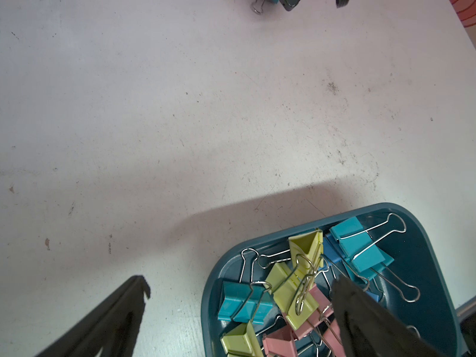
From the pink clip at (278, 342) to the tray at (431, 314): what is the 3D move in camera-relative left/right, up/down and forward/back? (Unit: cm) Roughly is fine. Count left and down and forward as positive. (-17, -2, +1)
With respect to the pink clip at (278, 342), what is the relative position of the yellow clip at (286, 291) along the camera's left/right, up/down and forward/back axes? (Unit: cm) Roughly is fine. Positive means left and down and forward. (-1, -5, +0)
